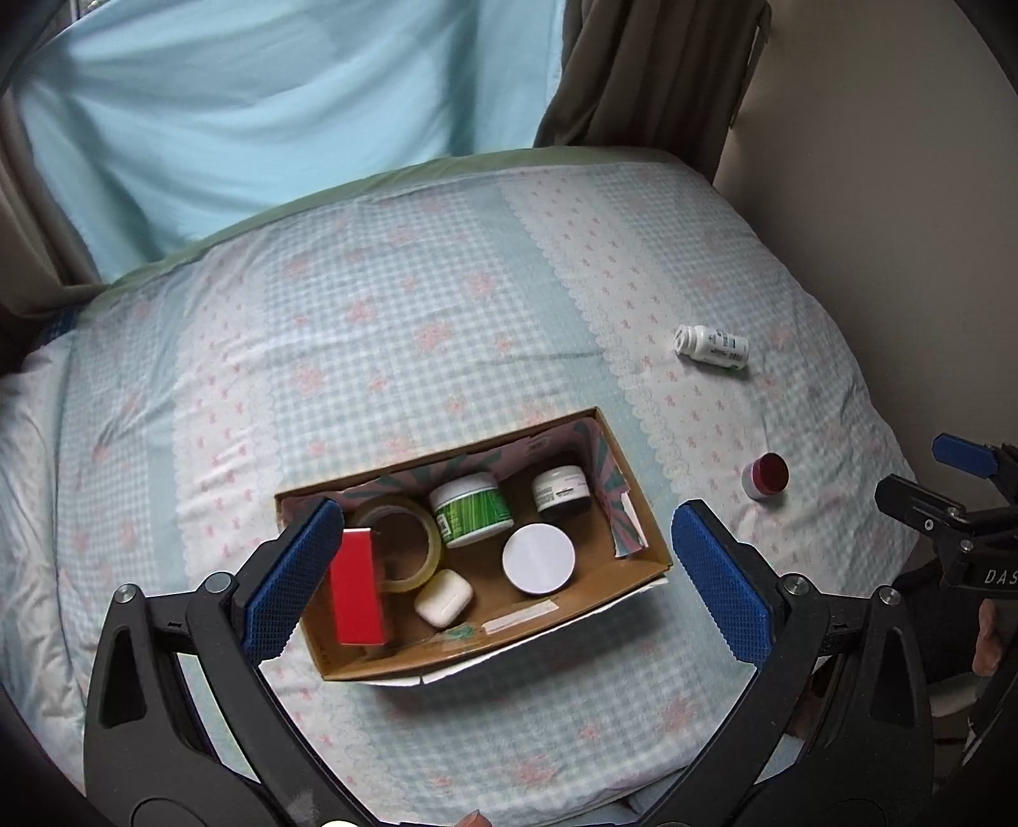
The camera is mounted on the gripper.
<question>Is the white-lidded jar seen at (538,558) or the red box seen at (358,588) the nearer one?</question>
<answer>The red box</answer>
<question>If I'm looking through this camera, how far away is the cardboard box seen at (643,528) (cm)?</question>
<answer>Approximately 32.0 cm</answer>
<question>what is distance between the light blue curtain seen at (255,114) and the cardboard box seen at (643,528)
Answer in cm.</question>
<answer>Approximately 99.6 cm</answer>
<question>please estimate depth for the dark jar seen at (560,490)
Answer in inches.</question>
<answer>Approximately 14.4 in</answer>
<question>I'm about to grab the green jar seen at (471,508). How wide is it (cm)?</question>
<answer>Approximately 6.7 cm</answer>
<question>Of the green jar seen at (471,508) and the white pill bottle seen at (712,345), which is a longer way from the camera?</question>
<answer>The white pill bottle</answer>
